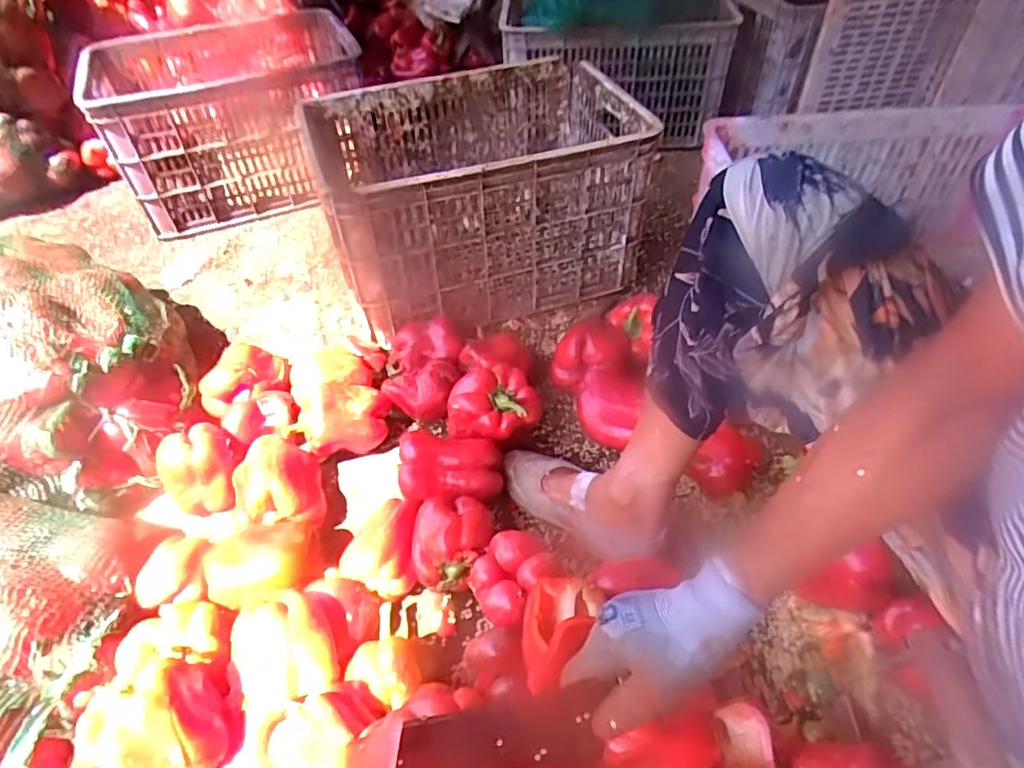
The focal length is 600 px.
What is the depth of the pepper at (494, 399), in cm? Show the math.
Opposite edges: (447, 404), (541, 404)
Real span ≈ 12.6 cm
Span in the image = 541 − 447 = 94 px
Depth = focal length × real span ÷ span in the image = 600 × 12.6 ÷ 94 = 80.4 cm
